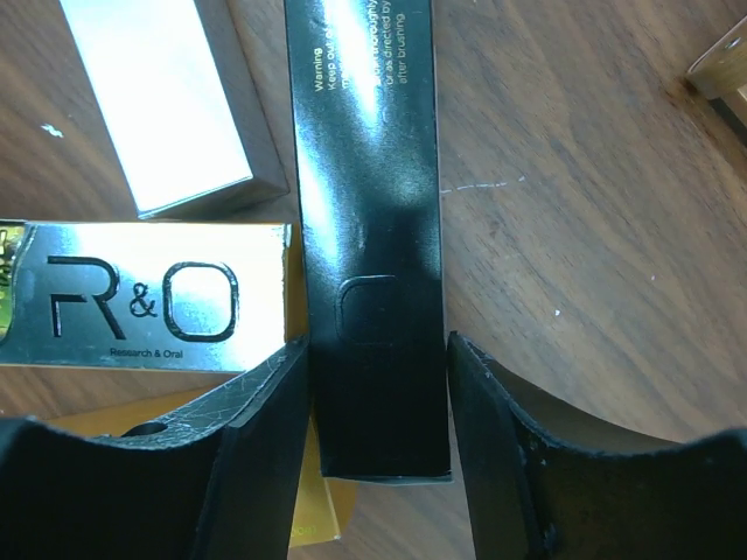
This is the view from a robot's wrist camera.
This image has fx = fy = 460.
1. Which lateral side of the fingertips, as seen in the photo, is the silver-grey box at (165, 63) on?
Left
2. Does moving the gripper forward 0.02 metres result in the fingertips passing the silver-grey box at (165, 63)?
Nope
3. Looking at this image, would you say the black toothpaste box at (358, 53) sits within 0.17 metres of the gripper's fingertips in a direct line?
Yep
